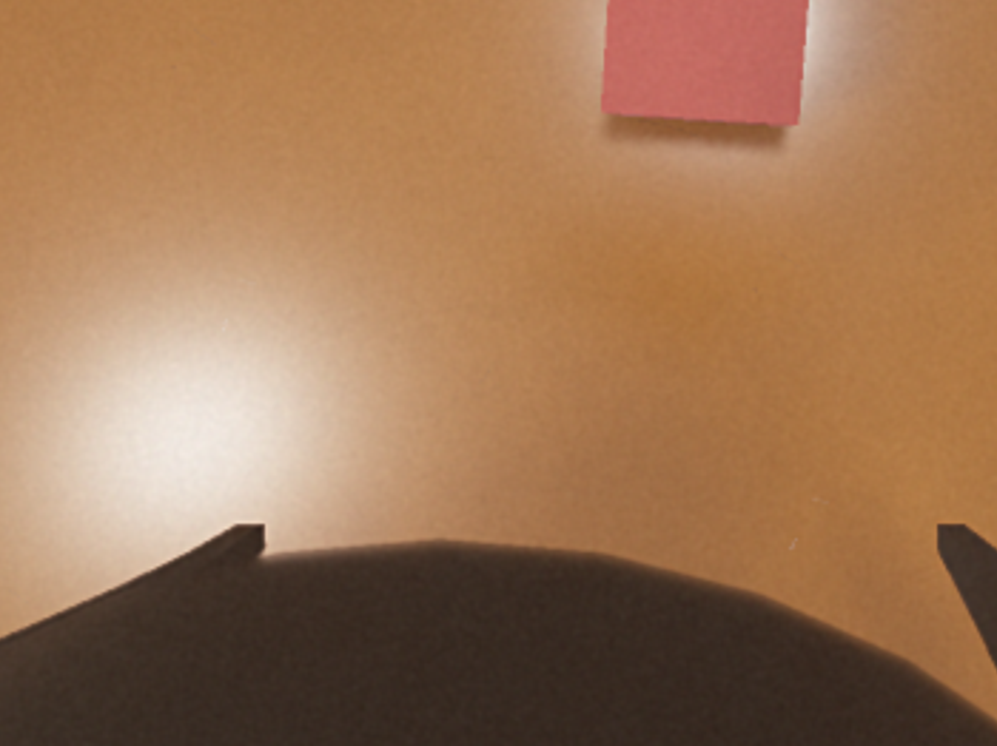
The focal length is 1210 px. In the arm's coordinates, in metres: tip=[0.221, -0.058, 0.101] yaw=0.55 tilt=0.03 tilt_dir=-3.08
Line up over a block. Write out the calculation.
Block: pixel (707, 18)
Spot straight below the gripper: (644, 351)
Gap right in the image ≈ 0.016 m
Gap up in the image ≈ 0.077 m
Image right, in the arm's axes = (cos(yaw), sin(yaw)) = (cos(0.55), sin(0.55)) = (0.853, 0.523)
Image up, in the arm's axes = (-sin(yaw), cos(yaw)) = (-0.523, 0.853)
Move = gap right · image right + gap up · image up = 0.016 · (0.853, 0.523) + 0.077 · (-0.523, 0.853) = (-0.027, 0.074) m
Goal = tip + move = (0.221, -0.058) + (-0.027, 0.074) = (0.194, 0.016) m
Length of the move = √((-0.027)² + 0.074²) = 0.079 m
Lined up before the move (within 0.02 m)? 0.079 ≥ 0.02, so no
